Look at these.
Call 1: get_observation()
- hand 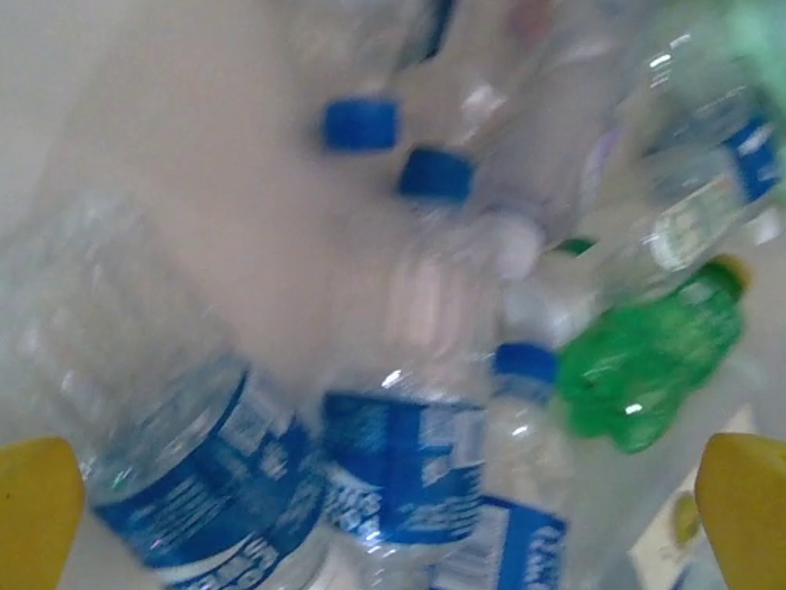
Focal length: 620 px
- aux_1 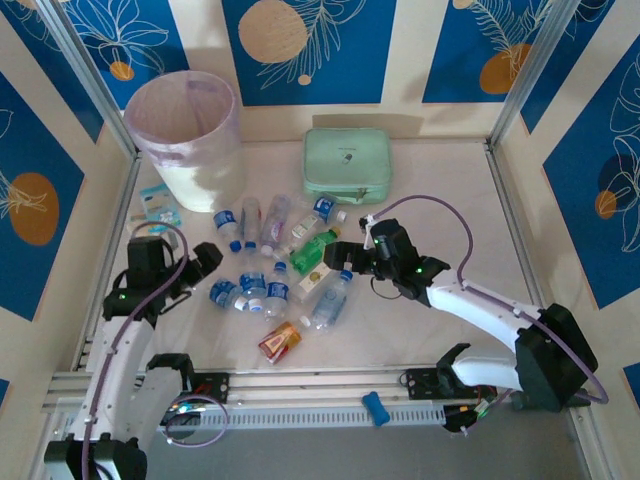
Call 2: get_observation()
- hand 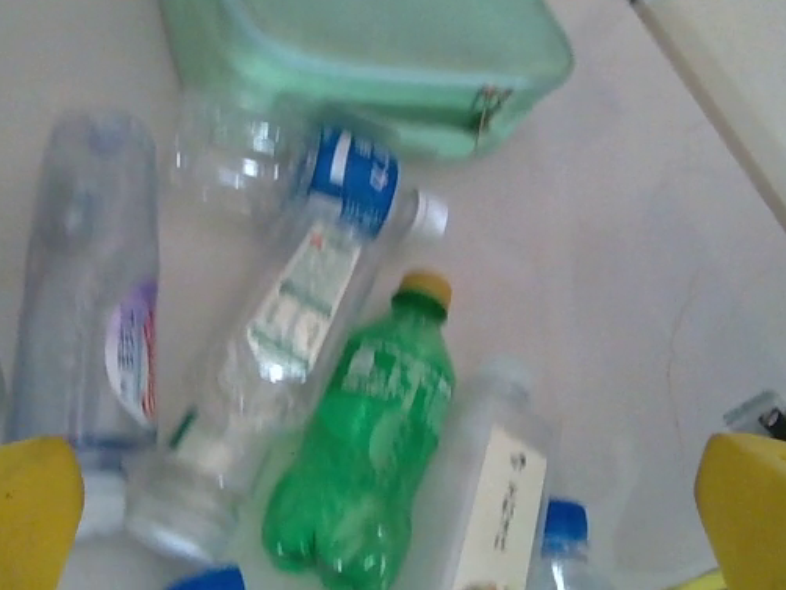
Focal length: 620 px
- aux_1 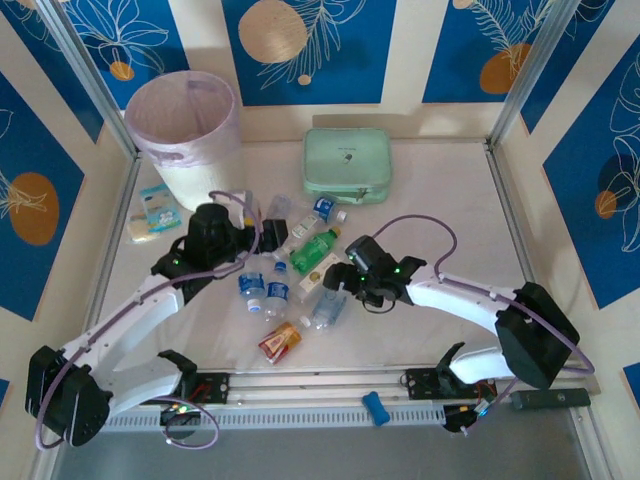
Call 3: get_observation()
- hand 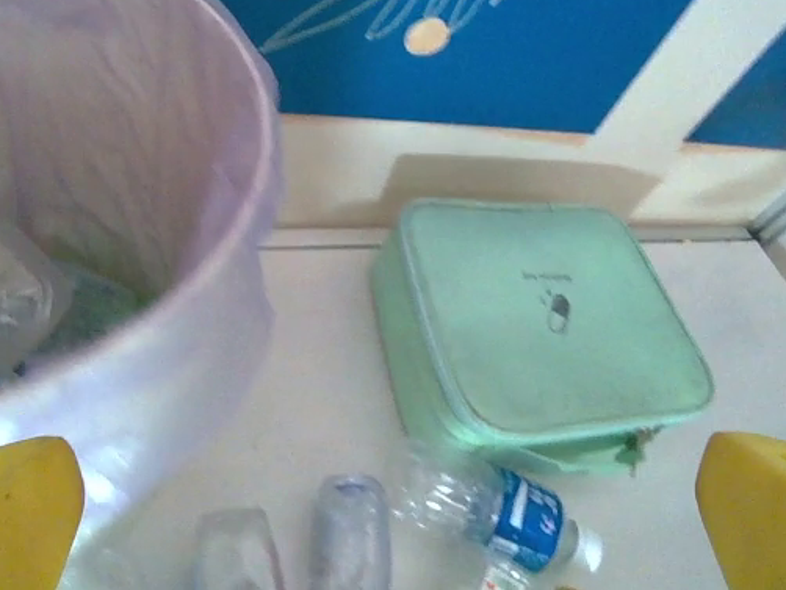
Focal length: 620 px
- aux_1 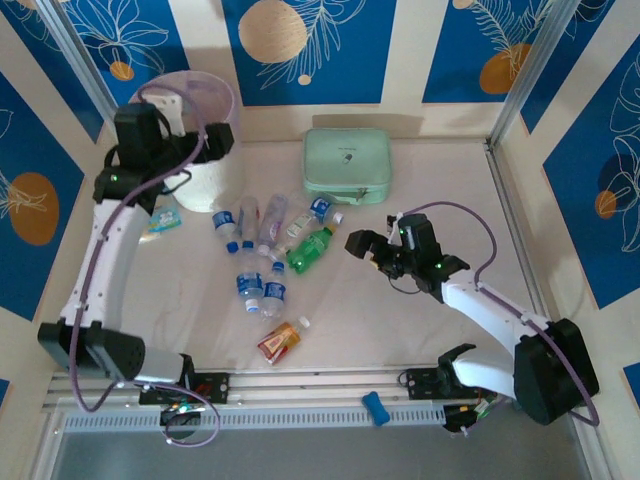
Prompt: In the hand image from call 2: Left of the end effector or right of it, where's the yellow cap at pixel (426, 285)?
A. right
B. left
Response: A

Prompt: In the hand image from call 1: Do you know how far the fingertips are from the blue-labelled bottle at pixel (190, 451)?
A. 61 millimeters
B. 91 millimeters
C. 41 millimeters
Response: B

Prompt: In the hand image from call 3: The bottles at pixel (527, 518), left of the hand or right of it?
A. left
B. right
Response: B

